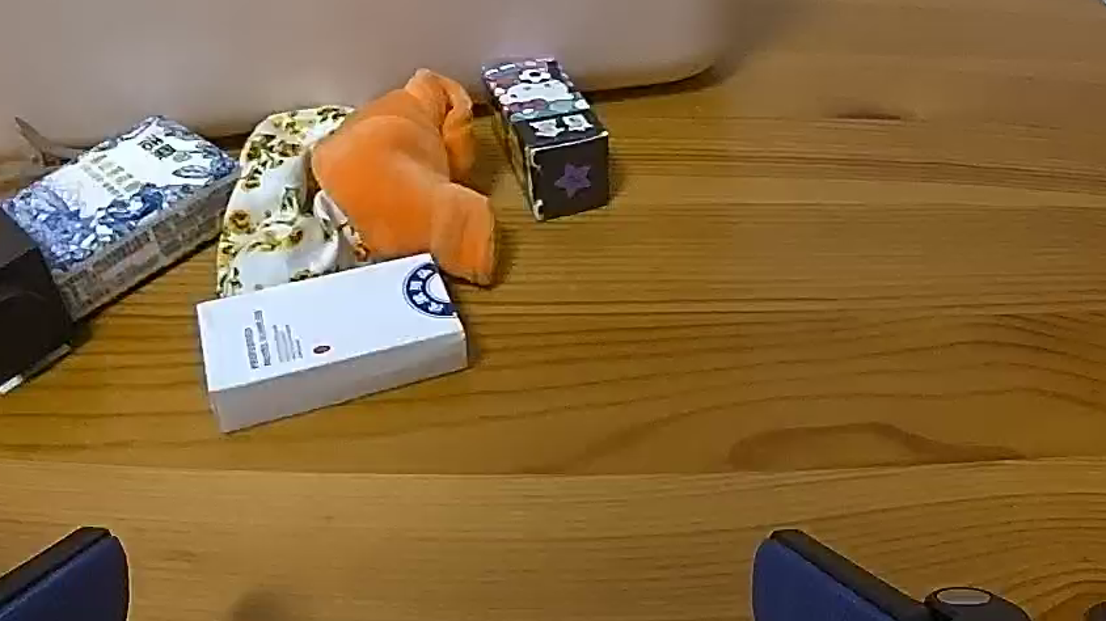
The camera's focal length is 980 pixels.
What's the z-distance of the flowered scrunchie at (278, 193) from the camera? The depth is 9.7in.
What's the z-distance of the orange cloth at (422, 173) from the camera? The depth is 9.5in.
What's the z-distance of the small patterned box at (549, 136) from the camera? The depth is 10.1in.
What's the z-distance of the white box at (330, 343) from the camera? The depth is 8.4in.
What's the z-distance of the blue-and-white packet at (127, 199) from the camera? The depth is 10.0in.
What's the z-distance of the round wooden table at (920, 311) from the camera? The depth is 8.9in.
